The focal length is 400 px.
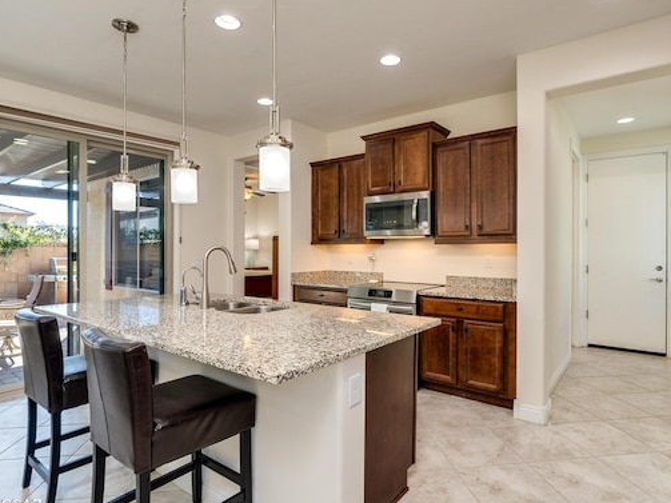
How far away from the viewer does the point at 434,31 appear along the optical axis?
2610mm

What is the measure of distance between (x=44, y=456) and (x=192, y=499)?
3.76 feet

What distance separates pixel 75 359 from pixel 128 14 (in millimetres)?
2094

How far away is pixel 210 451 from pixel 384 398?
94 centimetres

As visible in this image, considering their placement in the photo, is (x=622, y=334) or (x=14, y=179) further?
(x=622, y=334)

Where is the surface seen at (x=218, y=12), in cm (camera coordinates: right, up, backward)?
(-71, 147, -245)

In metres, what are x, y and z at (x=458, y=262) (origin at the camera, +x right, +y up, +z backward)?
(1.26, -0.11, -4.01)

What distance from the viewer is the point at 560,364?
3909 millimetres

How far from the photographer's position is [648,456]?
240cm

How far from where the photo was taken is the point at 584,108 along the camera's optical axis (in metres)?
3.80

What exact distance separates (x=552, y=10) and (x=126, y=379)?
292 cm

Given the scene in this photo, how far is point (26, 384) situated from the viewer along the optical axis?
2.18 meters

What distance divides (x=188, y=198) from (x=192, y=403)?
1319mm

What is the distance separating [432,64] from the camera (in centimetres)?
309

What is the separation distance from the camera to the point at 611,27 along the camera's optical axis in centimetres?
249

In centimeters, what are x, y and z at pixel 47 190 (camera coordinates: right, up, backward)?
(-271, 58, -388)

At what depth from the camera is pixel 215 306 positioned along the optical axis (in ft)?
9.26

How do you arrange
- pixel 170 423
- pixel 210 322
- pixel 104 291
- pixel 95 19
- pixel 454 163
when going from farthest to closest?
pixel 104 291, pixel 454 163, pixel 95 19, pixel 210 322, pixel 170 423

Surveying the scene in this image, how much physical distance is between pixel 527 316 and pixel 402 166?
184 cm

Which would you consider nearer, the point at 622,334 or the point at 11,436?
the point at 11,436

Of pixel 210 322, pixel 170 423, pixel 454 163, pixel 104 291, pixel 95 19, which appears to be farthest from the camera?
pixel 104 291

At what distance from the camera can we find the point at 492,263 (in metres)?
3.77

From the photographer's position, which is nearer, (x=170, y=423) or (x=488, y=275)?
(x=170, y=423)
